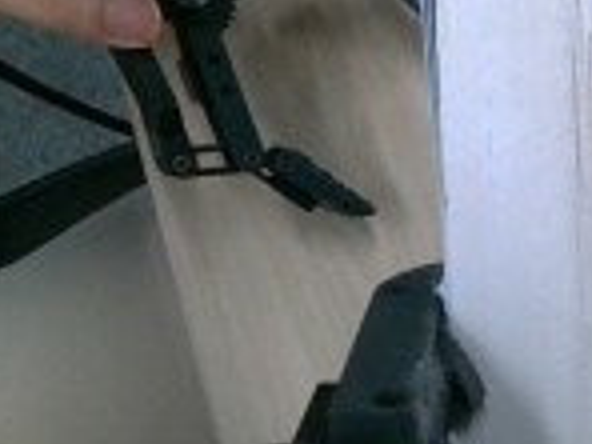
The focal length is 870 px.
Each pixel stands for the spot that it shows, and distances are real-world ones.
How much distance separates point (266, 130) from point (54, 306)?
0.159 meters

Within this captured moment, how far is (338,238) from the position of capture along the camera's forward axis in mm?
334

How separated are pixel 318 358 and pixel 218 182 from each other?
0.083 metres

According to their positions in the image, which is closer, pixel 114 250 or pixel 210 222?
pixel 210 222

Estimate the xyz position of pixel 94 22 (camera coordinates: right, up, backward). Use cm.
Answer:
(-5.6, 5.8, -28.1)

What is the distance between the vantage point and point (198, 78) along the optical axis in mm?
310

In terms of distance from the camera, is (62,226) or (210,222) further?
(62,226)

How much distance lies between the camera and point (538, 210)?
78mm

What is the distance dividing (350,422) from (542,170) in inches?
1.12

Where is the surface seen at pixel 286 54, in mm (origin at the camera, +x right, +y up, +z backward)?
(-2, 67, -366)

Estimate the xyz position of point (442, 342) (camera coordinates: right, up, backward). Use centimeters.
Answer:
(1.5, -1.2, -8.6)

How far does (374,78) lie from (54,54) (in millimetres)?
983

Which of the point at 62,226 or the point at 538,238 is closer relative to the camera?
the point at 538,238

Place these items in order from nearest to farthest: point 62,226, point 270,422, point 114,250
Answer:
point 270,422 → point 114,250 → point 62,226

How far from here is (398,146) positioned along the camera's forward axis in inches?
13.31

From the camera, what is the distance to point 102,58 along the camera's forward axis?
123.5cm

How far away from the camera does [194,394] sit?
1.391ft

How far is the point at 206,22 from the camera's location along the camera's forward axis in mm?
303

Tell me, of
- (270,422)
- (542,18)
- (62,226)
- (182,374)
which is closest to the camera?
(542,18)

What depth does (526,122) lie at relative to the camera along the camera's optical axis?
7.8 centimetres

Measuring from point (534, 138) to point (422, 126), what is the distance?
10.34 inches

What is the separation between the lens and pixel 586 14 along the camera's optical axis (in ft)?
0.243
